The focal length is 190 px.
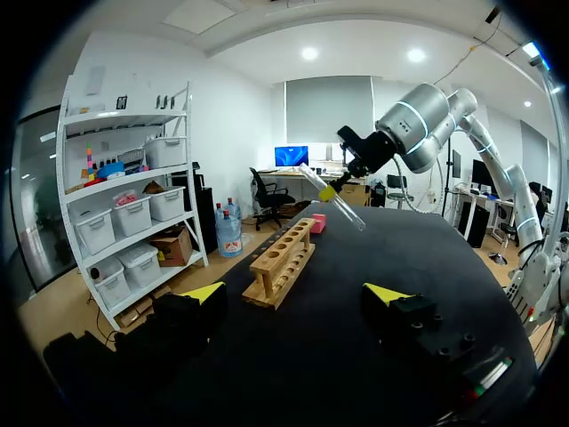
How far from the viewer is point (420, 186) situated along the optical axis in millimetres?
2393

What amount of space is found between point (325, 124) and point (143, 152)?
2498 millimetres

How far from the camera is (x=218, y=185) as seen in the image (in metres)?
2.364

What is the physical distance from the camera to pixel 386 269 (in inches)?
15.07

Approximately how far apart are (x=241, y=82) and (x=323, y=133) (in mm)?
1531

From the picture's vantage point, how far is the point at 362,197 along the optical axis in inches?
82.75

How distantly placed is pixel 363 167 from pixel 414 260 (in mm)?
285

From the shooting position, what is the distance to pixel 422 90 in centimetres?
26.1

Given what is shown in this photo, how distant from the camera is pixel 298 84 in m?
2.563

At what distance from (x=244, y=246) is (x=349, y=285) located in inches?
73.45

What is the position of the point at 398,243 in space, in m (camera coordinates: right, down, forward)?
(0.324, 0.080, 0.508)

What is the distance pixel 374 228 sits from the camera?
0.632 meters

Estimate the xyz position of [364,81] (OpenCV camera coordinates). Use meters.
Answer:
(1.065, -2.019, 2.093)

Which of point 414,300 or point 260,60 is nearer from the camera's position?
point 414,300

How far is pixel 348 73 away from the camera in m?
2.055

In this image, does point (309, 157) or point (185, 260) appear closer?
point (185, 260)

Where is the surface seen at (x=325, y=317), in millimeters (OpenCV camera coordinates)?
(53, 161, 269)

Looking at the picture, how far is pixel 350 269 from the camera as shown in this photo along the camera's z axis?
1.297 ft

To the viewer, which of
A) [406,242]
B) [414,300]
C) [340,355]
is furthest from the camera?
[406,242]

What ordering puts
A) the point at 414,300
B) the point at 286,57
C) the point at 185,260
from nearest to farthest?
1. the point at 414,300
2. the point at 185,260
3. the point at 286,57

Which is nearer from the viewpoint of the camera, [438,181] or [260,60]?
[260,60]

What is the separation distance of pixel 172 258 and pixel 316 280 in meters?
1.467
